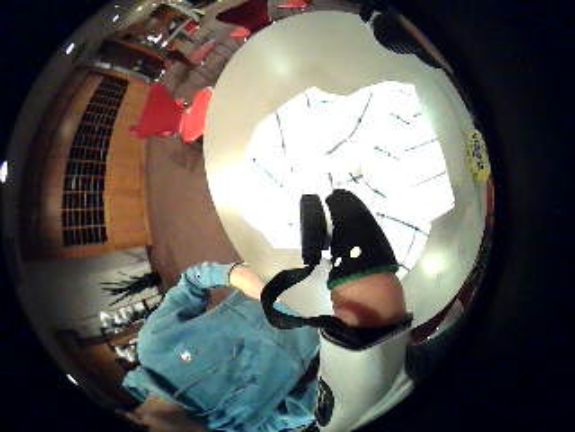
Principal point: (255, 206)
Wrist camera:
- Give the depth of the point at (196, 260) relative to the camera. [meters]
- The point at (196, 260) sits about 1.511 meters away.
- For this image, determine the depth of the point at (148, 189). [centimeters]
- I'd estimate 220.4 centimeters.
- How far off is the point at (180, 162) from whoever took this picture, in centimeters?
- Roughly 161.9 centimeters.
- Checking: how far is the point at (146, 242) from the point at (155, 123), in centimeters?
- I get 221.3 centimeters.
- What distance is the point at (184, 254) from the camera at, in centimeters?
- Maybe 164.0 centimeters.
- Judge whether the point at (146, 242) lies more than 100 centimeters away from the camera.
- yes
